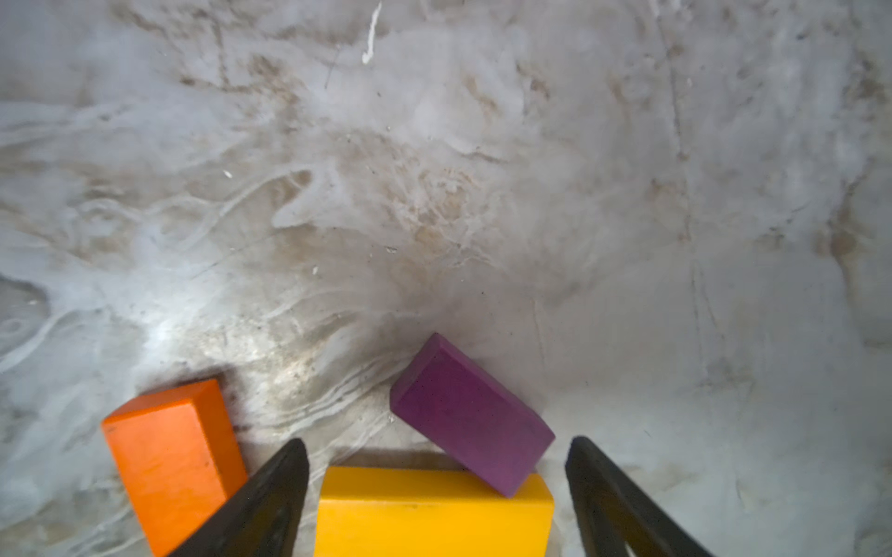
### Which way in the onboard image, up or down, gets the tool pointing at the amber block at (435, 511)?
down

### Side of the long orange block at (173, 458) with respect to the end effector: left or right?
left

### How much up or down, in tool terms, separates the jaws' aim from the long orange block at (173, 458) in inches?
down 0.3in

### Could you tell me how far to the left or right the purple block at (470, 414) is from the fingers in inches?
right 0.4in

